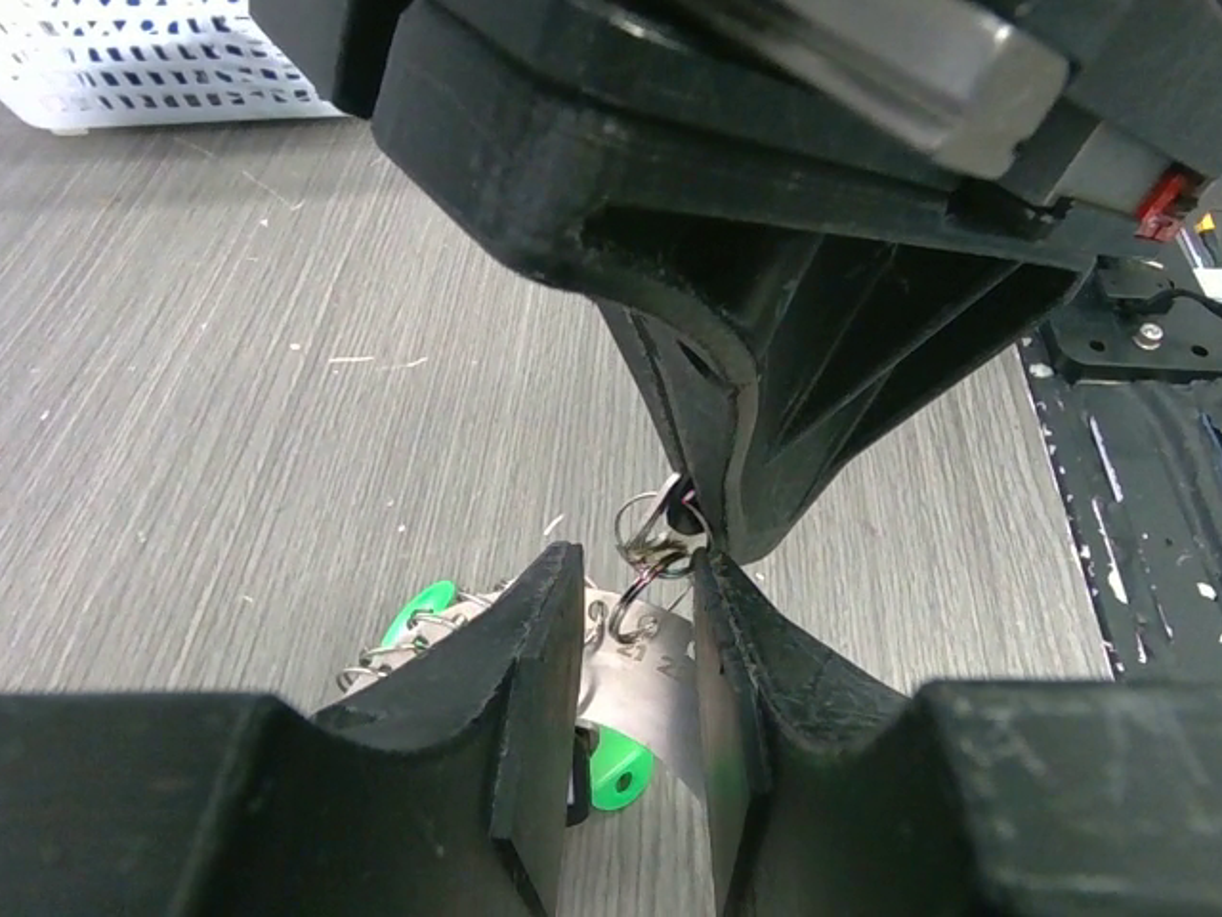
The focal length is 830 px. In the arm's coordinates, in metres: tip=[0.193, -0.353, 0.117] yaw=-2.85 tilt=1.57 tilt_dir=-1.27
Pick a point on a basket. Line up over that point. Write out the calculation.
Basket: at (86, 65)
Where the gripper would land: (637, 562)
Error right in the picture ≈ -0.259 m
Error up in the picture ≈ 0.298 m
Picture right, in the arm's axes = (cos(yaw), sin(yaw)) = (cos(-2.85), sin(-2.85)) = (-0.958, -0.287)
Picture up, in the arm's axes = (-sin(yaw), cos(yaw)) = (0.287, -0.958)
Move = error right · picture right + error up · picture up = -0.259 · (-0.958, -0.287) + 0.298 · (0.287, -0.958) = (0.334, -0.211) m
Goal = tip + move = (0.193, -0.353) + (0.334, -0.211) = (0.527, -0.564) m
Length of the move = √(0.334² + (-0.211)²) = 0.395 m
Lined up already (within 0.02 m)? 0.395 ≥ 0.02, so no
